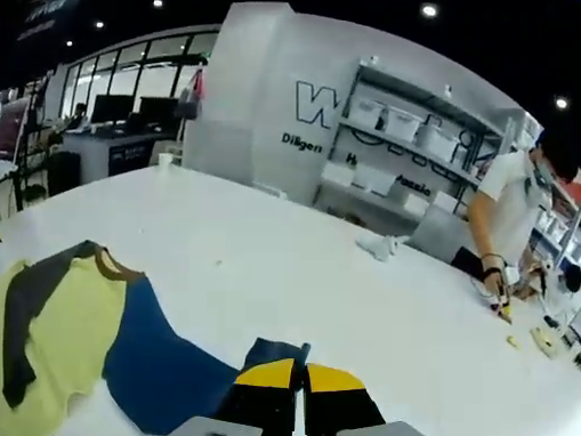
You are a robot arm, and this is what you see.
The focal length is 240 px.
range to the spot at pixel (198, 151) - 123.7cm
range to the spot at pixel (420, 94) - 176.6cm
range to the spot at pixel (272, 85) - 243.6cm
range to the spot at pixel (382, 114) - 186.5cm
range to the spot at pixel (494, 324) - 54.4cm
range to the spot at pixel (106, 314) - 27.3cm
